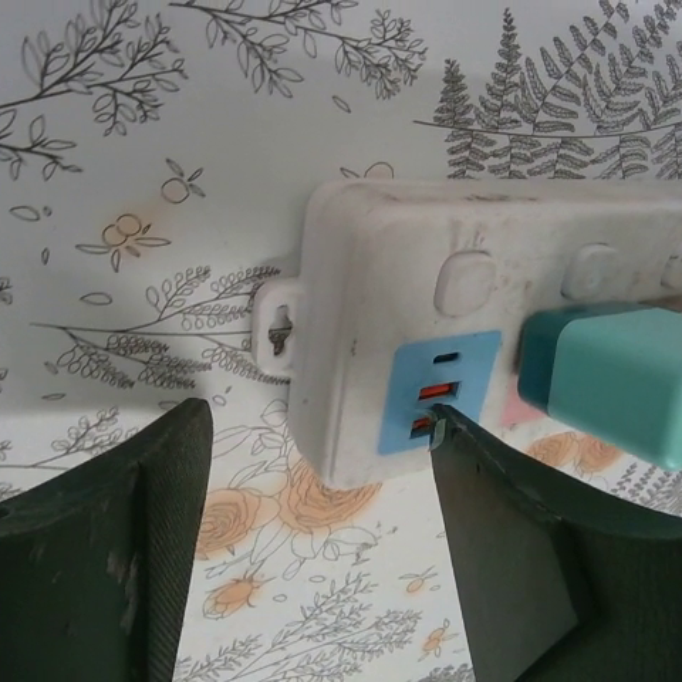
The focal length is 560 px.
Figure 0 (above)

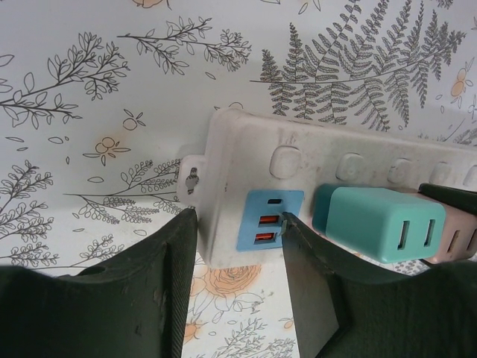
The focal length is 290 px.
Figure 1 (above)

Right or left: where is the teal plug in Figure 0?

right

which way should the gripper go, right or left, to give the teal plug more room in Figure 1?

left

